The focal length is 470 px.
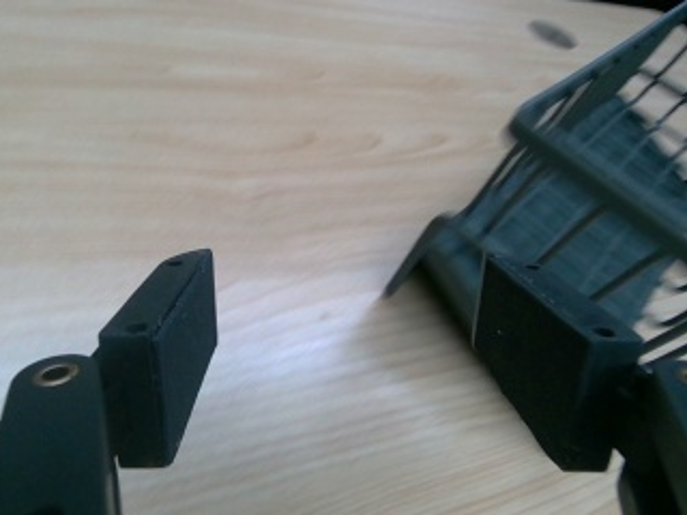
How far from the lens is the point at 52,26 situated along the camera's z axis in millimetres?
258

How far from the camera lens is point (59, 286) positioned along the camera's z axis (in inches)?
6.72

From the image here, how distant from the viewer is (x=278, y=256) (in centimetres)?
21.2

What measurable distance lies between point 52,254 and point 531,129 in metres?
0.18

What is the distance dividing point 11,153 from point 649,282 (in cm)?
32.4

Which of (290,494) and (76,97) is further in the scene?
(76,97)

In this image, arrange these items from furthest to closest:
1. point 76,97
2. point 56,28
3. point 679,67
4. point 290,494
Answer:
point 679,67 → point 56,28 → point 76,97 → point 290,494

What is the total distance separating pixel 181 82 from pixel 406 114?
0.14 meters

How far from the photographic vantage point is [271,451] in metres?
0.16

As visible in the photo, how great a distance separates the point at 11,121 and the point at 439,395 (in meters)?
0.23

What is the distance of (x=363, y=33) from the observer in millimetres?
364

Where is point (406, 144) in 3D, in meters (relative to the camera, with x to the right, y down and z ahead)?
(0.039, -0.070, 0.294)

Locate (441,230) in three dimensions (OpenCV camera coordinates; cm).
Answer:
(3.8, -1.1, 18.8)

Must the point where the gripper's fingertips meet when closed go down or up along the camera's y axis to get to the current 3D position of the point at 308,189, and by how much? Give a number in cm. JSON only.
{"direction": "up", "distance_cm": 4.3}

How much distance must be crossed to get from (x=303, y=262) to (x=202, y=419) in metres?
0.08

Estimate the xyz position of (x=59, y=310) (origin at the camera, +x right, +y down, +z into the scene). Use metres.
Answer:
(-0.107, 0.020, 0.165)

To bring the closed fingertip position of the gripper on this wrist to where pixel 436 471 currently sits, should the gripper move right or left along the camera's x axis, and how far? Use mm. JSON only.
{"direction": "right", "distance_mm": 35}

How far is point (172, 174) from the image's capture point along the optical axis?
221mm

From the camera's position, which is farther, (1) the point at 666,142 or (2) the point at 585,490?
(1) the point at 666,142

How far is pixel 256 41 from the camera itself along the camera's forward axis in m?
0.31

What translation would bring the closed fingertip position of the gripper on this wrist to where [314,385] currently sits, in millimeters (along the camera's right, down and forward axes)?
(-11, 42, 68)

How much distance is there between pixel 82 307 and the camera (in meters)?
0.17

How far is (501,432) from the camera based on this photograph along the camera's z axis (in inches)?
7.75

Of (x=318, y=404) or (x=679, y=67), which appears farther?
(x=679, y=67)

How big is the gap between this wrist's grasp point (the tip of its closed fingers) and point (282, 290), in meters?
0.09

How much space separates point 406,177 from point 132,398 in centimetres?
22.9

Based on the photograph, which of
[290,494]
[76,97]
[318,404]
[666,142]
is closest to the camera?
[290,494]
